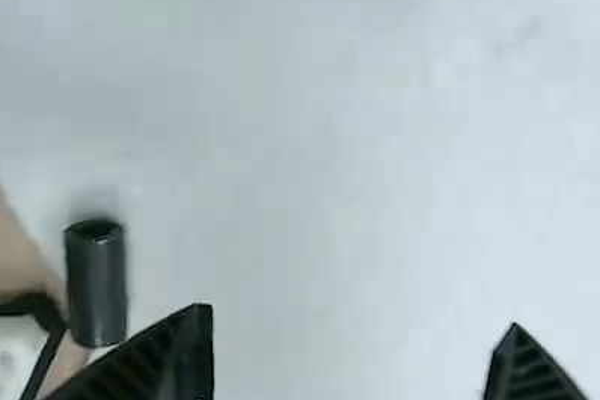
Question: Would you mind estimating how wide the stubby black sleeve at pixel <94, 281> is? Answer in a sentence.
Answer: For the stubby black sleeve at pixel <94, 281>, the width is 0.016m.

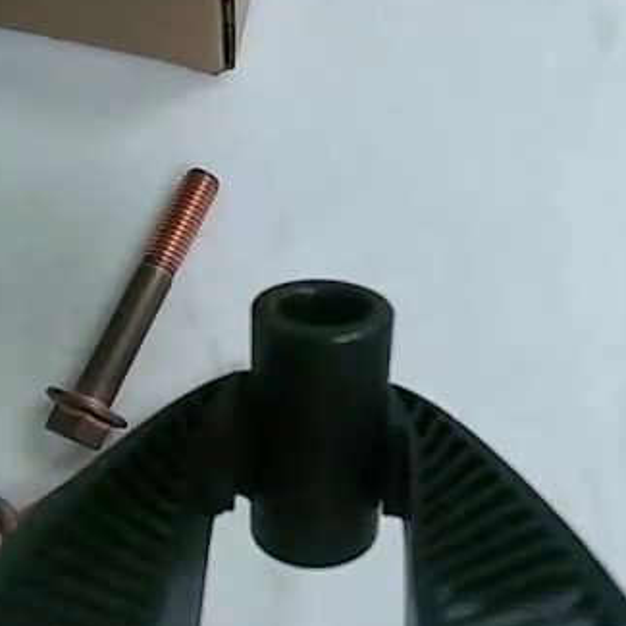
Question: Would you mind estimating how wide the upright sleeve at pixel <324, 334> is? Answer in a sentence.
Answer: For the upright sleeve at pixel <324, 334>, the width is 0.021m.

